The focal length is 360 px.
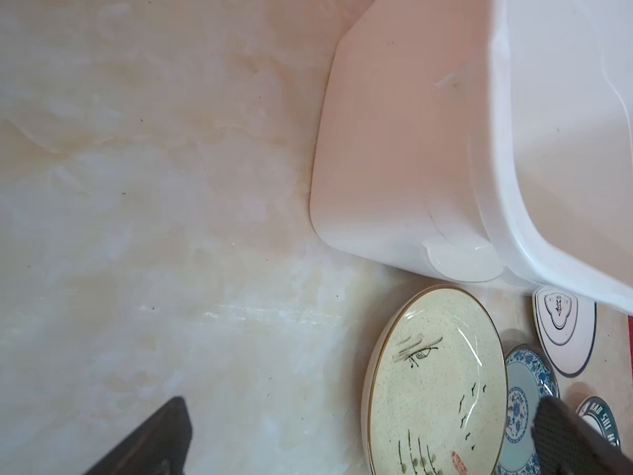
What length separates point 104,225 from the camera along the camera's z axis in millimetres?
214

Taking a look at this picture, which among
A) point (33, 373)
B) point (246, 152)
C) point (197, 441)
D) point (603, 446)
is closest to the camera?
point (603, 446)

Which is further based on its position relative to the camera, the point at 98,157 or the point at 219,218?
the point at 219,218

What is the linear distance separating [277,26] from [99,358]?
9.44 inches

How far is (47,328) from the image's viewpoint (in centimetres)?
19.9

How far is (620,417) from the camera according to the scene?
1.765 ft

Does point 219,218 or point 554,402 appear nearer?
point 554,402

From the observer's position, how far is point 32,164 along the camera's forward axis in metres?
0.202

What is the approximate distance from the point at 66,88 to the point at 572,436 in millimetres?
263

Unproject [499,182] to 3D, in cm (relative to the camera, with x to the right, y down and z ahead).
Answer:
(6.3, -1.7, 11.3)

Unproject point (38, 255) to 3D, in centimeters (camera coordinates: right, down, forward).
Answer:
(-13.7, 0.7, 20.0)

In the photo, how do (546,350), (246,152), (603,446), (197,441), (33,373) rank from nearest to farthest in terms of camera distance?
(603,446), (33,373), (197,441), (246,152), (546,350)

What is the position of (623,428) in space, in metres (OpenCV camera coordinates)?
(0.504, 0.294, 0.540)

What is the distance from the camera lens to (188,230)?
9.25 inches

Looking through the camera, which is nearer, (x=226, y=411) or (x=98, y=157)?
(x=98, y=157)

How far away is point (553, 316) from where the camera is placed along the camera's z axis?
1.472 feet

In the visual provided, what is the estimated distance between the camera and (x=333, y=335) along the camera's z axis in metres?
0.282

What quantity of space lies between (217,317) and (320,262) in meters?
0.083

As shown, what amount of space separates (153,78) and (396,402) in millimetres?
286

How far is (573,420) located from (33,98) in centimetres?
26.4

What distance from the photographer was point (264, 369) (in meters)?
0.253

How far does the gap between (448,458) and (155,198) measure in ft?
1.036

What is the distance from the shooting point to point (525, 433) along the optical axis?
0.396 m
